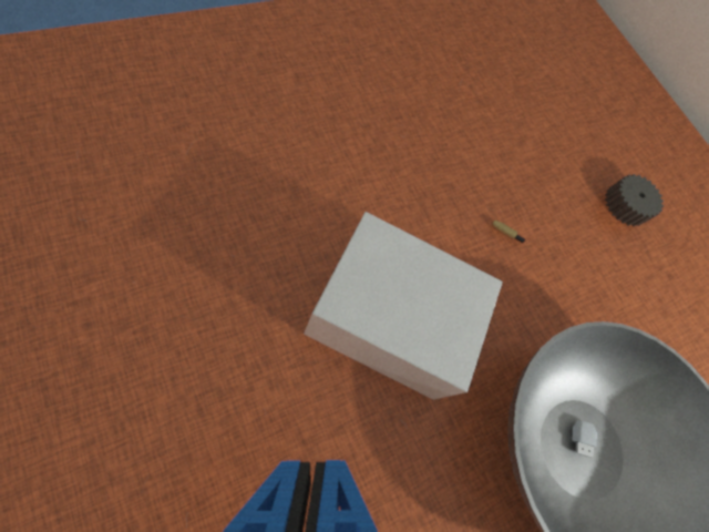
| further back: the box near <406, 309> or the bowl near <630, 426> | bowl |
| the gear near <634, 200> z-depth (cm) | 45.7 |
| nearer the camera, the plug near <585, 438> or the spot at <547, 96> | plug near <585, 438> |
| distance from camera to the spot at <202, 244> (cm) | 36.7 |
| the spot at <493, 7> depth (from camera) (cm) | 56.5 |
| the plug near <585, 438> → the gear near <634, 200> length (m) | 0.258 |
